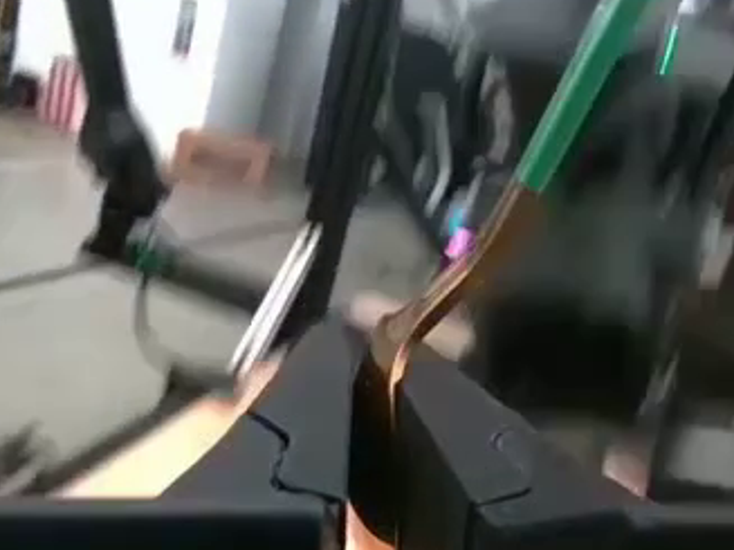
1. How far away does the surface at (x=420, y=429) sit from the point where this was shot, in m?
Depth: 0.075 metres.
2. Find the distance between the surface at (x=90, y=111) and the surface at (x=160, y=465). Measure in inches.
I'd say 15.2 inches.
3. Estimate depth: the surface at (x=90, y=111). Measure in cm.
Close to 66.0 centimetres.
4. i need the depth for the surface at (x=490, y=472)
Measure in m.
Estimated at 0.065 metres.
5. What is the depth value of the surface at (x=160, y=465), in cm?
42.1 centimetres.
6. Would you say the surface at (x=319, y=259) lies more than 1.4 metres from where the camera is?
No.
